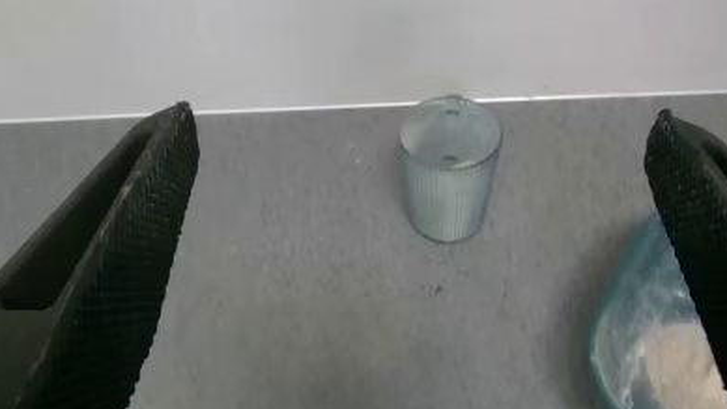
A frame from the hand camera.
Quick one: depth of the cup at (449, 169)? around 45.9 cm
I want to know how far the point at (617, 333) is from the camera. around 44.0 cm
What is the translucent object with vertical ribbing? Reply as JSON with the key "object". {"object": "cup"}
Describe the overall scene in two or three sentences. A ribbed, translucent cup stands on a grey surface, near a pale wall or panel at the back. Two black, textured gripper fingers reach in from the left and right edges. At the lower right, partly hidden by a finger, is a blue-green dish-like object with something pale in it.
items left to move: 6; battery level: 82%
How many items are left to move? 6 items
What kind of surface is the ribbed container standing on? A grey, speckled surface
